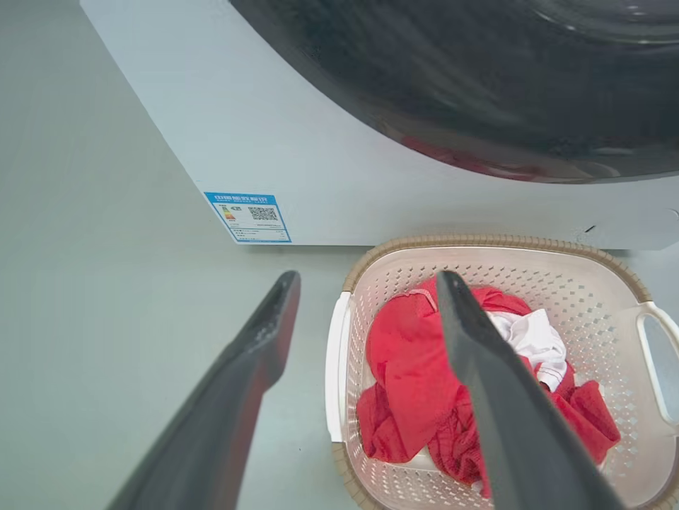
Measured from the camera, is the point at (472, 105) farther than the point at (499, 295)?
No

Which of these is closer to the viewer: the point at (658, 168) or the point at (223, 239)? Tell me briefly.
The point at (658, 168) is nearer the lens.

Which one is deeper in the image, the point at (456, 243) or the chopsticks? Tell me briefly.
I can't spot any chopsticks.

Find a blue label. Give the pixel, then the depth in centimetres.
(248, 216), 41.3 cm

